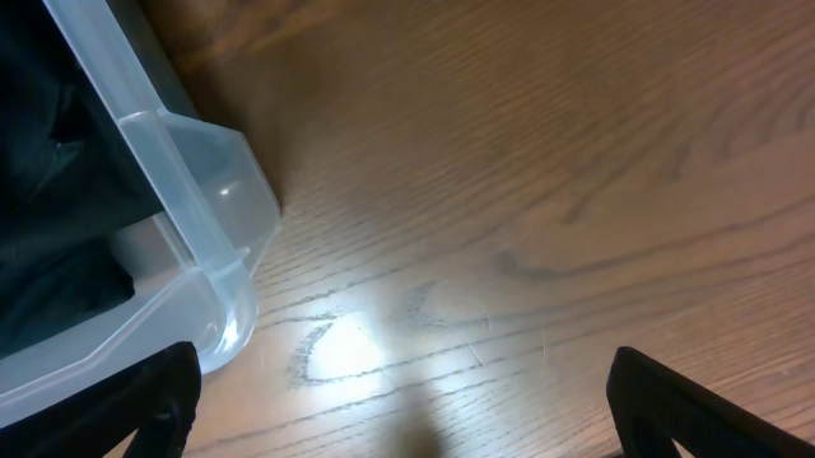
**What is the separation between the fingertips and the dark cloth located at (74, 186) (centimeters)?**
19.4

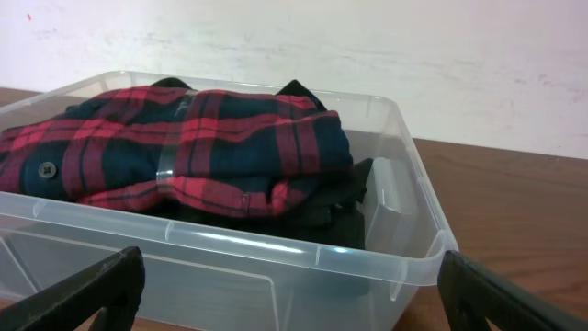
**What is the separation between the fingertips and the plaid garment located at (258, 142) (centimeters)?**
13.8

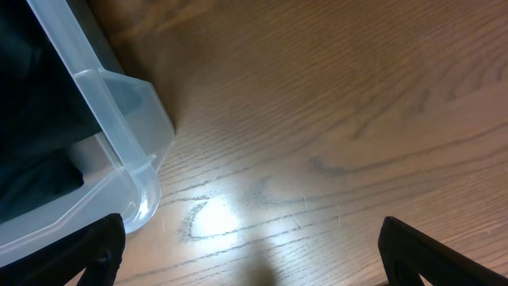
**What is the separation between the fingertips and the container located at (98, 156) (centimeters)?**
24.2

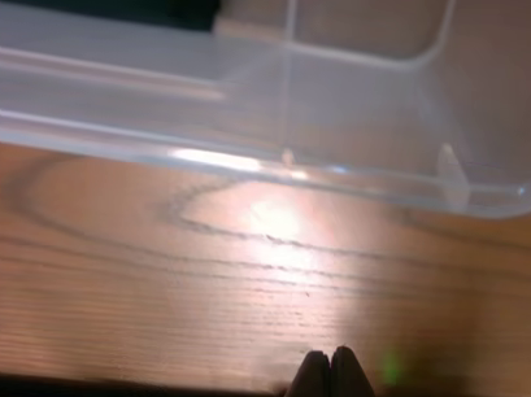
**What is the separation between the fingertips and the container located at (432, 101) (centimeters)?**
17.0

